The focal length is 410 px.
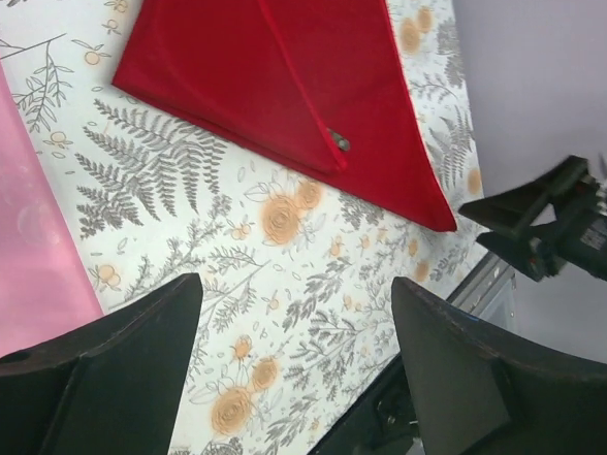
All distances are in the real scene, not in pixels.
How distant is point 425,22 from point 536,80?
7.09 inches

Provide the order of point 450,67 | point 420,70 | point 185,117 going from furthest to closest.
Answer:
1. point 450,67
2. point 420,70
3. point 185,117

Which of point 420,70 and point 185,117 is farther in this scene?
point 420,70

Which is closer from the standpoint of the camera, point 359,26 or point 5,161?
point 5,161

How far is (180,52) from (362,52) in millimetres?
210

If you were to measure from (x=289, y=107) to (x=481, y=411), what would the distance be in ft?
1.037

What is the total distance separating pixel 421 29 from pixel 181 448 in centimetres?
51.0

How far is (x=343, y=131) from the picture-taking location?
40.9 cm

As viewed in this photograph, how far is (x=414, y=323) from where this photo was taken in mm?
121

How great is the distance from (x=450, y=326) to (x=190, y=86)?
0.256 meters

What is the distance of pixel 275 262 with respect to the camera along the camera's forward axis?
365 millimetres

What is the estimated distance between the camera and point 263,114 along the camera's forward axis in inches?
13.17

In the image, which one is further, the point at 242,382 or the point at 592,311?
the point at 592,311

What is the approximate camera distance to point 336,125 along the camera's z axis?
1.319 feet

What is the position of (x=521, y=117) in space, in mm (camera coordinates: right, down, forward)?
(312, -157, 580)

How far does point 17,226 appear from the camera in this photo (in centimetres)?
22.9

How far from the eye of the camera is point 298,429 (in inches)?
15.70

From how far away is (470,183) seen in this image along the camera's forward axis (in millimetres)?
593

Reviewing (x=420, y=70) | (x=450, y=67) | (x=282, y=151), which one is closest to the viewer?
(x=282, y=151)

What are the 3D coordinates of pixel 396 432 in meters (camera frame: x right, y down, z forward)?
(0.117, 0.257, 0.500)

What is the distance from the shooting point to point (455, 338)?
0.089 metres

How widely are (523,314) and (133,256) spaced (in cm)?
70.7

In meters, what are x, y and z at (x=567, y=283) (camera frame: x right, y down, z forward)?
(0.428, 0.091, 0.654)
